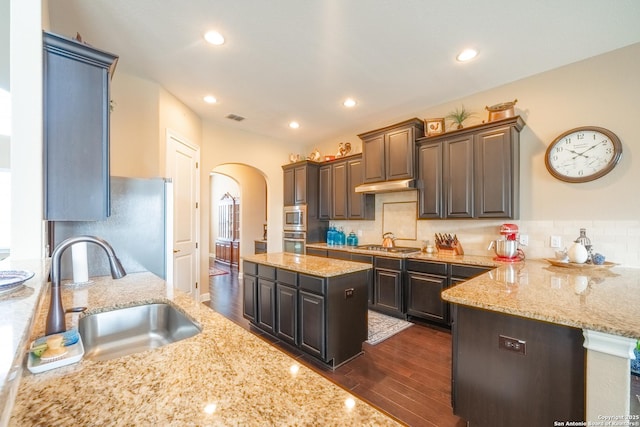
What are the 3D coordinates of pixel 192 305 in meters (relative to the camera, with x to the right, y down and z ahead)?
(-0.63, 0.45, 1.31)

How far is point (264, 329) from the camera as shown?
9.83 feet

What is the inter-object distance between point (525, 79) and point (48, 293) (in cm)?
458

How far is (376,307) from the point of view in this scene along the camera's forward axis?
3.77 m

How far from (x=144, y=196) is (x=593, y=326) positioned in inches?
109

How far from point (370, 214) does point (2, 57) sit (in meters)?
4.14

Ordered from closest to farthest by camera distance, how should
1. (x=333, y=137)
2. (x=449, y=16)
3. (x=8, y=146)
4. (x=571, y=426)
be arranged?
(x=571, y=426), (x=8, y=146), (x=449, y=16), (x=333, y=137)

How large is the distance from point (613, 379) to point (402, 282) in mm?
2364

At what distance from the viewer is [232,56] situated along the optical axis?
2.69m

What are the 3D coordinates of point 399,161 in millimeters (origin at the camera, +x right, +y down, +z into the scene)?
(1120, -733, 3773)

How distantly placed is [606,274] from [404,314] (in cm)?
197

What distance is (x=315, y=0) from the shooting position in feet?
6.53

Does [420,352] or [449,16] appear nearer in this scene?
[449,16]

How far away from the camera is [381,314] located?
373 cm

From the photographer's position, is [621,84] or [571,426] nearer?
[571,426]

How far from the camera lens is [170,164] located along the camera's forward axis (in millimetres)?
3471

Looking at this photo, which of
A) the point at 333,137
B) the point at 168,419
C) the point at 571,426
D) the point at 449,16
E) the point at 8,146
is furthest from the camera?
the point at 333,137

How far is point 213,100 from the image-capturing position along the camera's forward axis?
3701mm

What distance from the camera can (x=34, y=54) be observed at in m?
1.36

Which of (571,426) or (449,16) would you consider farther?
(449,16)

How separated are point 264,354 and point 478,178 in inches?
123

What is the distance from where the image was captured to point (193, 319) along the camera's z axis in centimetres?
115

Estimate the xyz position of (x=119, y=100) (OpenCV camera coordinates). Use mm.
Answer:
(-2281, -1285, 3047)
